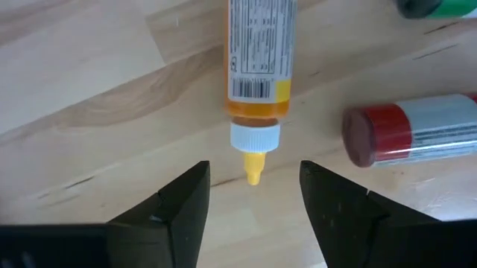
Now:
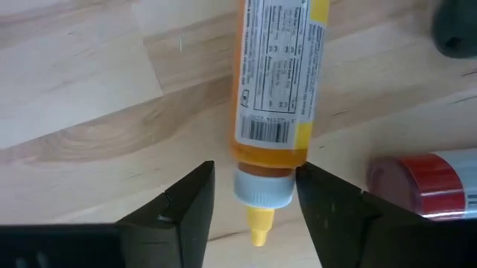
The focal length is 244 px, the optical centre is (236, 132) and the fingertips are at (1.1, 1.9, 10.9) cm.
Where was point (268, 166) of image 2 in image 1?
[256, 118]
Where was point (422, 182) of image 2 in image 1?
[381, 127]
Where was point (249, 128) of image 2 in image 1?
[238, 88]
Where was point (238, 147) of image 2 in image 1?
[231, 104]
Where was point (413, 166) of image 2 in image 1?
[374, 115]
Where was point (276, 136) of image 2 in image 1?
[260, 93]
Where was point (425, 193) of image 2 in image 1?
[381, 136]
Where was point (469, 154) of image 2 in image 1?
[423, 103]
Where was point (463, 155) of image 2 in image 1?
[419, 103]
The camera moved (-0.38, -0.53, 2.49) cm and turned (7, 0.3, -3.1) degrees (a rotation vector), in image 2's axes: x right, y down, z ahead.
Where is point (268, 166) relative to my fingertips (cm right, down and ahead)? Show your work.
In image 1: (256, 118)
Lens distortion: small
Without the rotation = (256, 118) rotated by (-7, -0.3, 3.1) degrees = (255, 149)
Shift in y = 149 − 166 = -17 px
Pixels from centre = 149 − 132 = 17 px
Depth = (focal length × move down − pixels from centre × move ahead) ÷ shift = (244 × (-0.53) − 17 × 2.49) ÷ (-17) = (-129.32 − 42.33) ÷ (-17) = -171.65 ÷ (-17) = 10.1 cm
Right of the camera = (x − centre x) × depth ÷ focal length = (268 − 236) × 10.1 ÷ 244 = 1.3 cm
Down from the camera = (y − centre y) × depth ÷ focal length = (166 − 132) × 10.1 ÷ 244 = 1.4 cm
Offset = (right, down, depth) − fingertips = (1.3, 1.4, 10.1) − (1.1, 1.9, 10.9) = (0.2, -0.5, -0.8) cm
Between the fingers? yes
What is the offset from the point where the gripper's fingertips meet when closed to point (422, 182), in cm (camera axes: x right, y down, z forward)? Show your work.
In image 1: (381, 127)
Lens distortion: small
Without the rotation = (381, 127) rotated by (-7, -0.3, 3.1) degrees = (380, 165)
Shift in x = 380 − 422 = -42 px
Pixels from centre = 380 − 236 = 144 px
Depth = (focal length × move right − pixels from centre × move ahead) ÷ shift = (244 × (-0.38) − 144 × 2.49) ÷ (-42) = (-92.72 − 358.56) ÷ (-42) = -451.28 ÷ (-42) = 10.7 cm
Right of the camera ≈ 8.3 cm
Down from the camera ≈ 2.2 cm
Offset = (right, down, depth) − fingertips = (8.3, 2.2, 10.7) − (1.1, 1.9, 10.9) = (7.2, 0.3, -0.2) cm
Between the fingers? no
